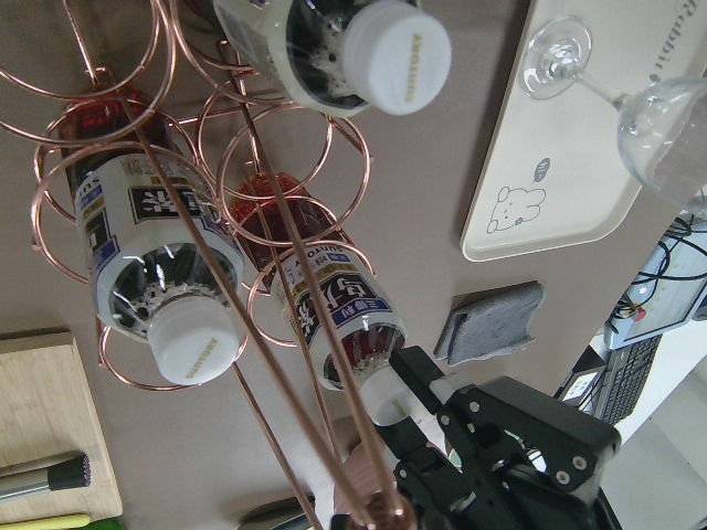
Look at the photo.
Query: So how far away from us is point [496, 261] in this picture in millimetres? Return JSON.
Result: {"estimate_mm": 595}
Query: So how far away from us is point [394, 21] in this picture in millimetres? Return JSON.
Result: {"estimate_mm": 158}
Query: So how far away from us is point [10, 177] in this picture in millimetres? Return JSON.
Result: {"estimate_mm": 344}
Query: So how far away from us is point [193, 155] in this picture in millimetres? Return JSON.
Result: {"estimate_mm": 368}
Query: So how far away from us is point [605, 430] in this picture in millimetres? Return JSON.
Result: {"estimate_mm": 243}
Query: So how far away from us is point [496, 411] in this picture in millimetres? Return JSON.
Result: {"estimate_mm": 267}
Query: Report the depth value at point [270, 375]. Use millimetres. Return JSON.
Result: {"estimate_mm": 586}
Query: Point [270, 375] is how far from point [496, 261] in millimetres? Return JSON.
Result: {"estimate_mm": 292}
